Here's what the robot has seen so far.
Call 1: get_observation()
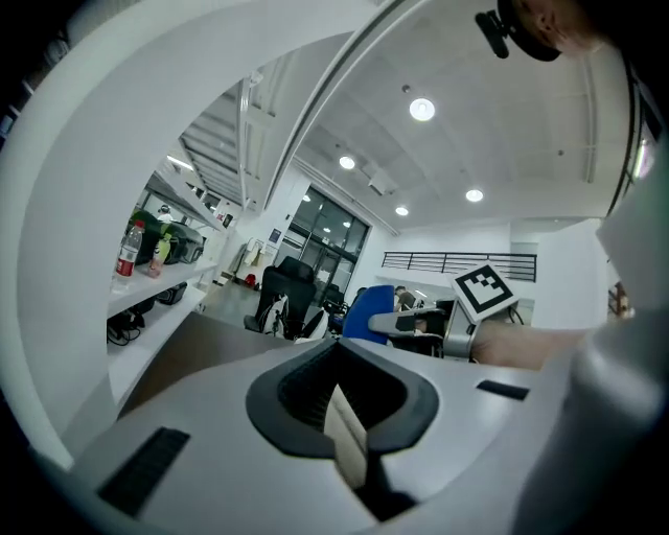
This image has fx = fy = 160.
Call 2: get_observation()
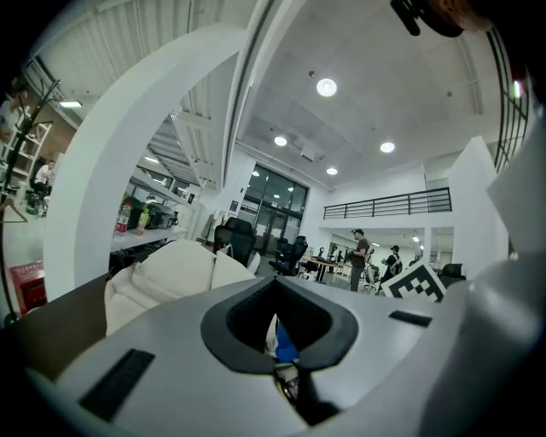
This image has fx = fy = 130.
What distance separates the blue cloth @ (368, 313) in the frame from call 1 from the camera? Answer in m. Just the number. 0.24
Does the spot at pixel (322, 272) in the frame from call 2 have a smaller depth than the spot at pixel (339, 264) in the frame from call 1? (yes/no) yes
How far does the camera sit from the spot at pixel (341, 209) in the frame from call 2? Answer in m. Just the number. 6.35
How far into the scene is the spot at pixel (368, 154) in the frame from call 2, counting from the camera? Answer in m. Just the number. 4.77
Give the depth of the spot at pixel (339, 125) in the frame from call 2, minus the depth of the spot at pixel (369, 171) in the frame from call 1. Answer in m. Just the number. -1.07
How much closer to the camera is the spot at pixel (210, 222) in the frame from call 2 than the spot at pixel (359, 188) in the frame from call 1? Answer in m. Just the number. 1.19
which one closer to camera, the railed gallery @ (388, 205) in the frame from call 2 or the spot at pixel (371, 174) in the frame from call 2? railed gallery @ (388, 205) in the frame from call 2
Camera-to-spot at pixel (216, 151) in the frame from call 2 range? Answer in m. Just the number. 2.39
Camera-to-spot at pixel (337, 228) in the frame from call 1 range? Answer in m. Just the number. 6.72
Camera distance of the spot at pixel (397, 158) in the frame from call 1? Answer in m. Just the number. 4.62
